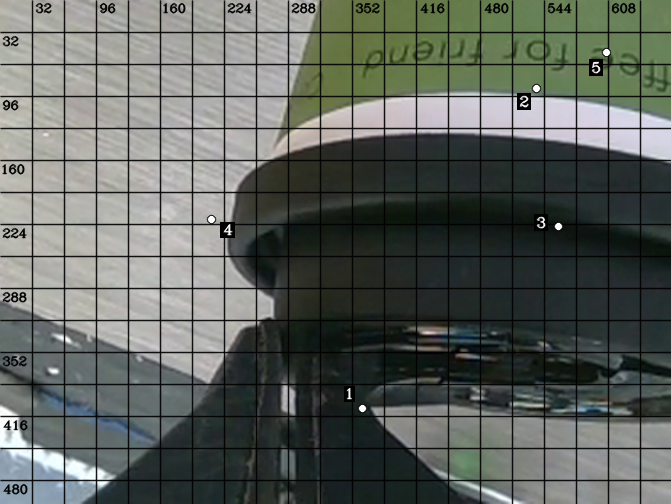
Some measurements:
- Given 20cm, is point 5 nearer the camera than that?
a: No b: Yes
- b
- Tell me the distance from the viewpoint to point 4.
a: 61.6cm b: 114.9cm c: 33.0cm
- c
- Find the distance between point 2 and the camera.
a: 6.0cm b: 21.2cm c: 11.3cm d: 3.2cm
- c
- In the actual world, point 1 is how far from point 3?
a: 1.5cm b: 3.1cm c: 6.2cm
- b
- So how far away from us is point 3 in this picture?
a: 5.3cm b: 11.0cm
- b
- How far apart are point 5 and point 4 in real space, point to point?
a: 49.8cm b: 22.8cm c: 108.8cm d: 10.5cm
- b
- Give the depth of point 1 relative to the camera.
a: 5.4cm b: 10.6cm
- b
